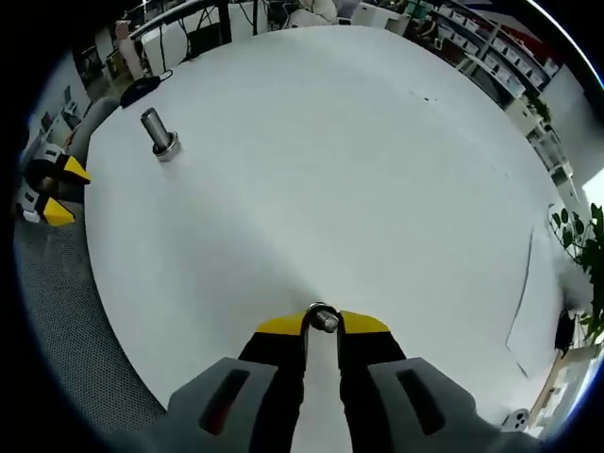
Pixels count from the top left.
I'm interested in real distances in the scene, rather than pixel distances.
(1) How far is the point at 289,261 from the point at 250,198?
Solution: about 0.067 m
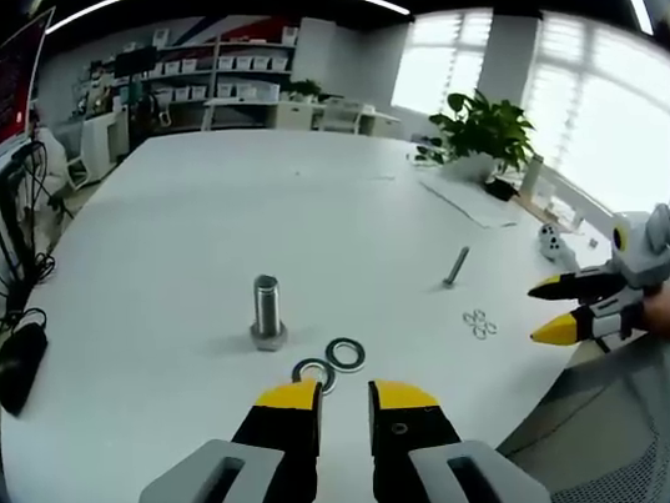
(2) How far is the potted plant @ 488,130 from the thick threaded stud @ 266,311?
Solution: about 0.951 m
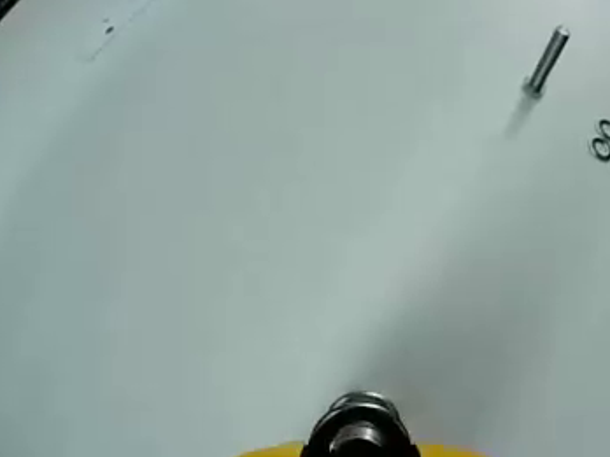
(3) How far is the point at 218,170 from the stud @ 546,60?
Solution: about 0.217 m
